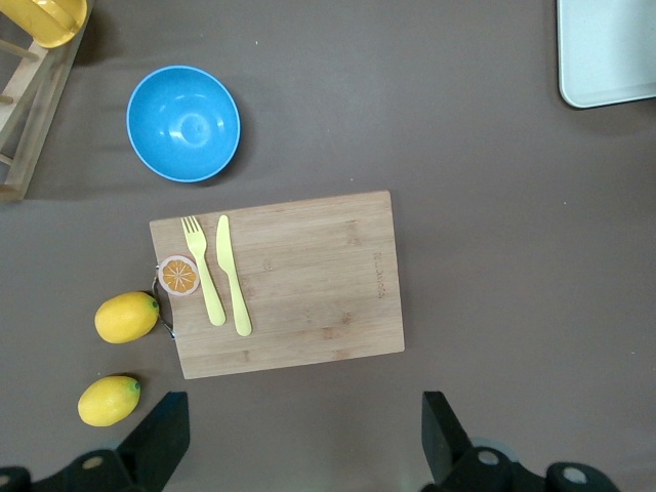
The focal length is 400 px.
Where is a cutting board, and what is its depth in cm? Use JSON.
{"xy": [315, 260], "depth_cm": 55.4}
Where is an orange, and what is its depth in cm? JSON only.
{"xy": [178, 277], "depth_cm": 54.8}
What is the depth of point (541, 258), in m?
0.578
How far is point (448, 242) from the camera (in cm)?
56.8
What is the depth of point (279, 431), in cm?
61.8
